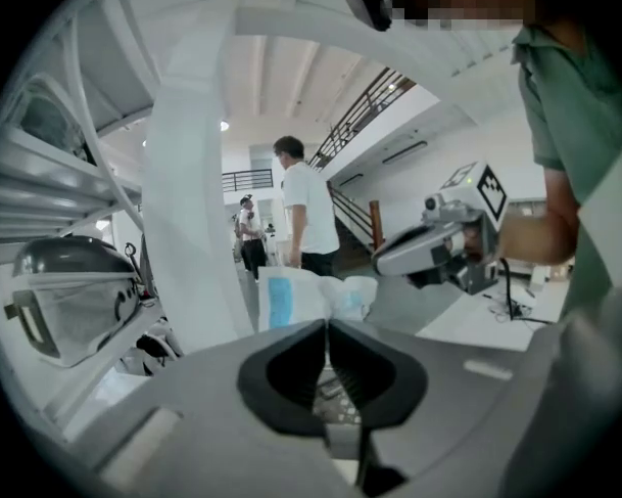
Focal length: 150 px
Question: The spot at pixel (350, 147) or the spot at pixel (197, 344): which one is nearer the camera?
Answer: spot at pixel (197, 344)

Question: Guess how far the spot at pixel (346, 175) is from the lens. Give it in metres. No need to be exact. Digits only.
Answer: 4.4

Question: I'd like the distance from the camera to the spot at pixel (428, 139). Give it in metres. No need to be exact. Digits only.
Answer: 2.3

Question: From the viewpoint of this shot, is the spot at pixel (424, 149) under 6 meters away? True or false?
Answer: true

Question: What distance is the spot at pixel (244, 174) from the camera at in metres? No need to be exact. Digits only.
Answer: 5.4

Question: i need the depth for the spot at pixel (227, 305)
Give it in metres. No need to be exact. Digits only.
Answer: 0.4

